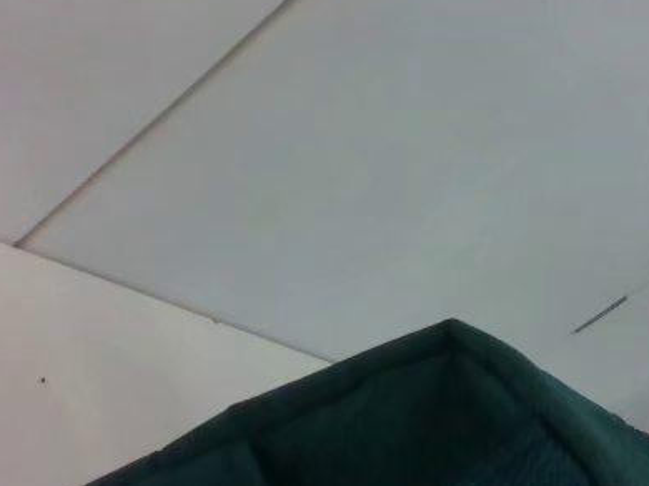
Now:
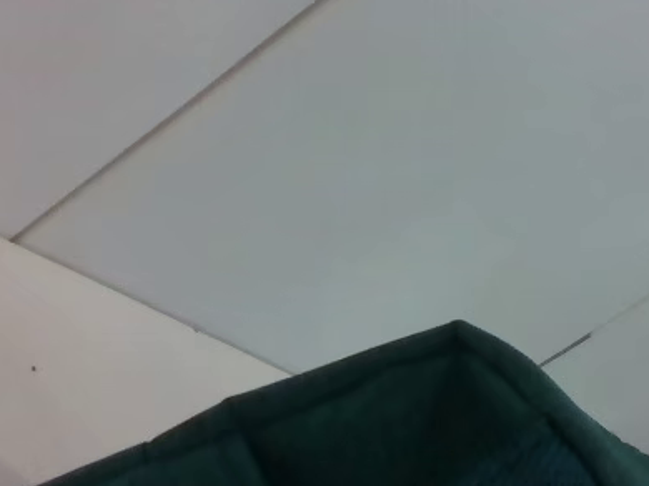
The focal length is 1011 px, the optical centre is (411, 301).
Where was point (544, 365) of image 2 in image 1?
[578, 334]
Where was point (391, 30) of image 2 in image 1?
[394, 7]
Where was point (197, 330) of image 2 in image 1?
[214, 322]
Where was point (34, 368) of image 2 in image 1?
[42, 380]
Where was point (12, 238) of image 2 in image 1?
[15, 244]
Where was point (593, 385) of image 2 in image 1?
[629, 350]
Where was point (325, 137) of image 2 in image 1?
[331, 122]
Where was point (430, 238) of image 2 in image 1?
[449, 216]
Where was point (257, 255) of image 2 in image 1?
[270, 244]
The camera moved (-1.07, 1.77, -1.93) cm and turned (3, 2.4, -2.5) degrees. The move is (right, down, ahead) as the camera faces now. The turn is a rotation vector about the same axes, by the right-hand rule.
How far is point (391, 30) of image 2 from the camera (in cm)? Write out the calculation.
In image 1: (394, 7)
Lens distortion: small
Corrected for the turn = (394, 7) rotated by (-3, -2.4, 2.5) degrees = (364, 62)
Disparity in y = 62 - 30 = 32 px
Pixels from centre = 62 - 301 = -239 px
Depth = (focal length * move down - pixels from centre * move ahead) / disparity = (1011 * 1.77 - (-239) * (-1.93)) / 32 = (1789.47 - 461.27) / 32 = 1328.2 / 32 = 41.5 cm
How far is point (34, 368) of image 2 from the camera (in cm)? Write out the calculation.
In image 1: (42, 380)
Lens distortion: small
Corrected for the turn = (42, 380) rotated by (-3, -2.4, 2.5) degrees = (-13, 418)
Disparity in y = 418 - 368 = 50 px
Pixels from centre = 418 - 301 = 117 px
Depth = (focal length * move down - pixels from centre * move ahead) / disparity = (1011 * 1.77 - 117 * (-1.93)) / 50 = (1789.47 - (-225.81)) / 50 = 2015.28 / 50 = 40.3 cm
